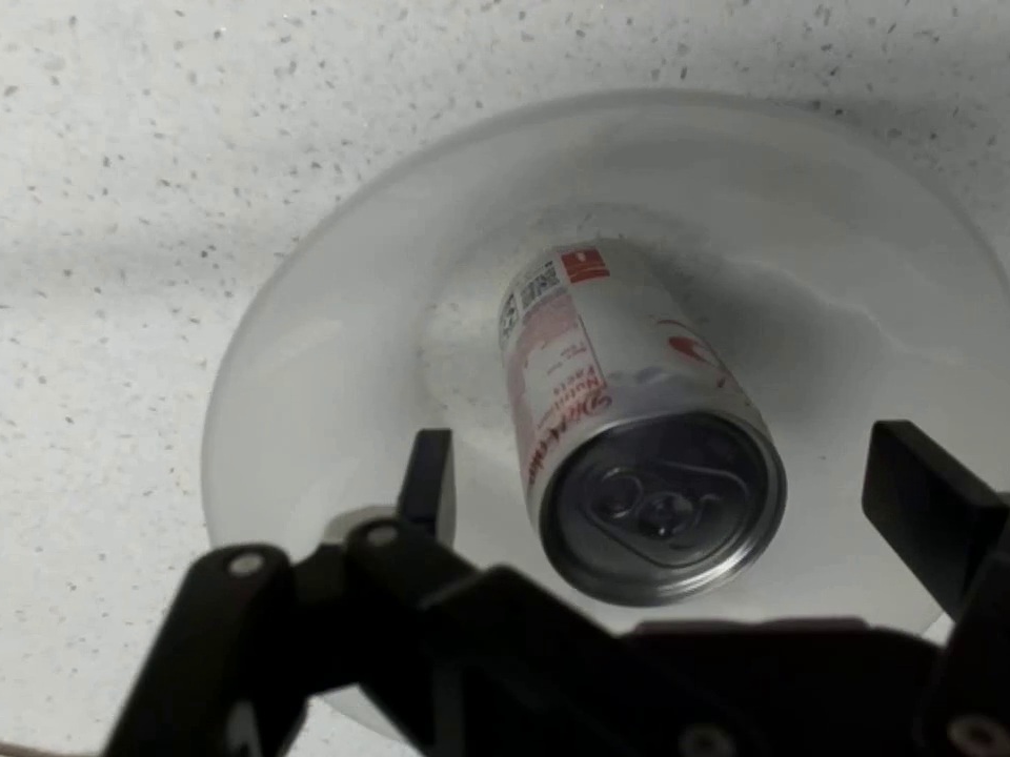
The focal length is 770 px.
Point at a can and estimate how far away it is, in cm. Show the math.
Pixel: (615, 356)
Edge pixels: (519, 468), (731, 375)
Span in pixels = sqrt((731 - 519)**2 + (468 - 375)**2) = 232 px
True span ~ 5.1 cm
Depth = focal length * true span / span in pixels = 770 * 5.1 / 232 = 16.9 cm
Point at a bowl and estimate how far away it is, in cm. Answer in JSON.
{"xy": [321, 356], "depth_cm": 19.6}
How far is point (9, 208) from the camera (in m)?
0.229
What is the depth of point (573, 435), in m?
0.160
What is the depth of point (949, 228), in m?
0.158
